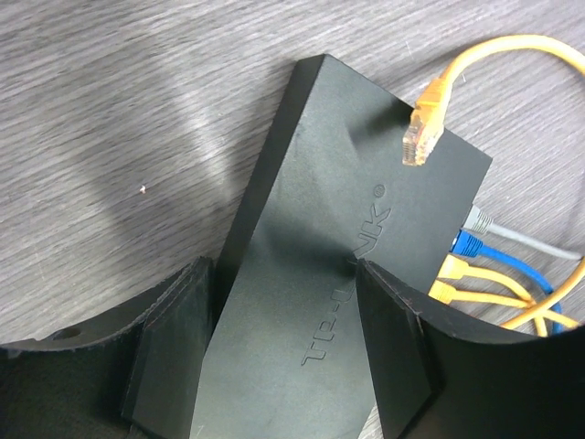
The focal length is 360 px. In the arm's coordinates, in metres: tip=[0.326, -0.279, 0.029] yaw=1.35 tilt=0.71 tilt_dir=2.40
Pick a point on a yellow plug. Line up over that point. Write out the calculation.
Yellow plug: at (425, 130)
Spot straight below the gripper: (285, 265)
Gap right in the image ≈ 0.041 m
Gap up in the image ≈ 0.055 m
Image right, in the arm's axes = (cos(yaw), sin(yaw)) = (cos(1.35), sin(1.35)) = (0.219, 0.976)
Image up, in the arm's axes = (-sin(yaw), cos(yaw)) = (-0.976, 0.219)
Move = gap right × image right + gap up × image up = 0.041 × (0.219, 0.976) + 0.055 × (-0.976, 0.219) = (-0.045, 0.052) m
Target = tip + move = (0.326, -0.279) + (-0.045, 0.052) = (0.281, -0.227) m
Distance to move = √((-0.045)² + 0.052²) = 0.069 m
Lined up before the move (within 0.02 m)? 0.069 ≥ 0.02, so no
